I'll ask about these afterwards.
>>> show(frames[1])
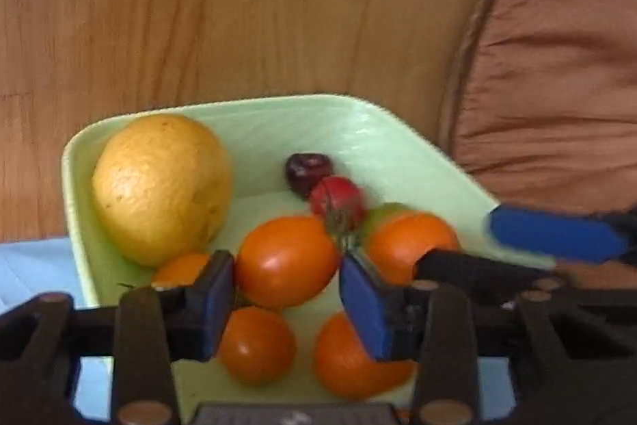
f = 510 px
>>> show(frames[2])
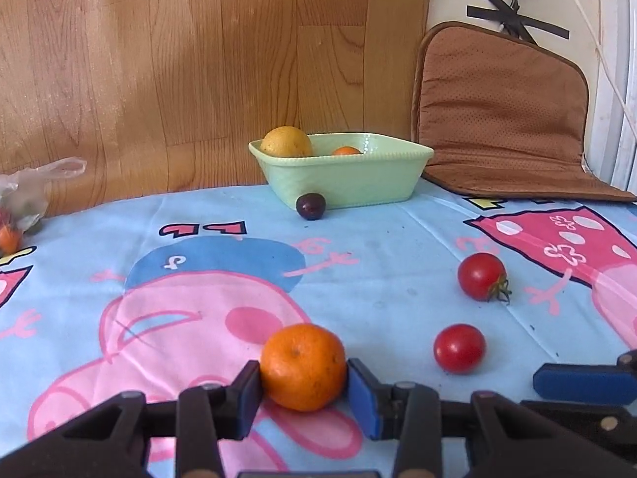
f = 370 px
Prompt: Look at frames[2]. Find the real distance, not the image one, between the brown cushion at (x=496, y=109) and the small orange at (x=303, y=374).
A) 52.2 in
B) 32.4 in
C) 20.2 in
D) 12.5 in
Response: C

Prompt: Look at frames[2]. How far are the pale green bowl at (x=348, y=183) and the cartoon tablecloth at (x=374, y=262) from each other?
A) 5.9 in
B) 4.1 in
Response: B

